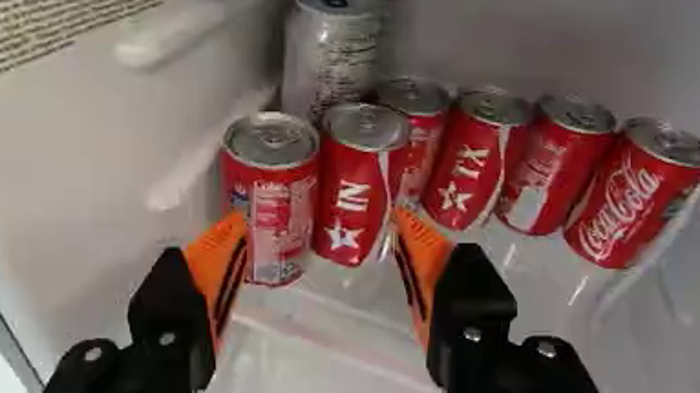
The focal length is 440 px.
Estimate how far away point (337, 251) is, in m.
0.29
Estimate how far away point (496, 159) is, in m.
0.30
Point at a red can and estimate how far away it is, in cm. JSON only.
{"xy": [657, 165], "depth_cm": 27.4}
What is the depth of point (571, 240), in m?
0.34
